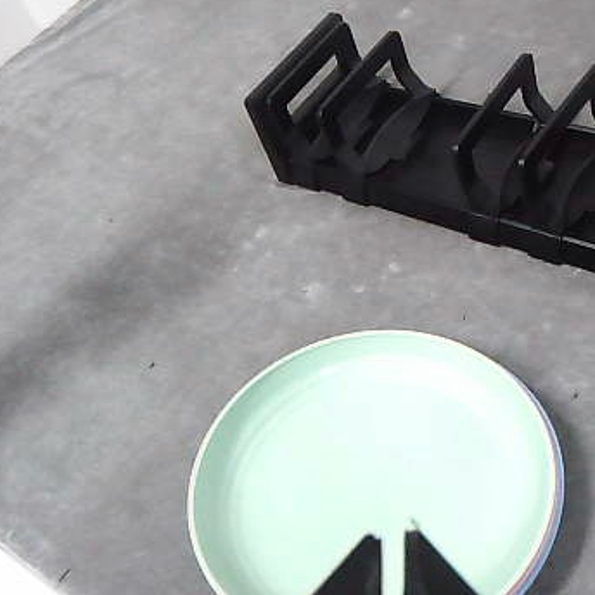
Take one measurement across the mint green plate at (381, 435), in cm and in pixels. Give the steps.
True size ~ 20.7 cm
Edges: (201, 448), (554, 536)
Size in pixels = sqrt((554 - 201)**2 + (536 - 448)**2) = 364 px
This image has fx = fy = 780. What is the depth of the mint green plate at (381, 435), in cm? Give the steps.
Depth = focal length * true size / size in pixels = 780 * 20.7 / 364 = 44.4 cm
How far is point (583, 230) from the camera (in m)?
0.517
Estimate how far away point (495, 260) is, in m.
0.544
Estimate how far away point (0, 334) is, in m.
0.621
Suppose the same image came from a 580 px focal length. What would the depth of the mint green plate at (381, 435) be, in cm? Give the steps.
Depth = focal length * true size / size in pixels = 580 * 20.7 / 364 = 33.0 cm
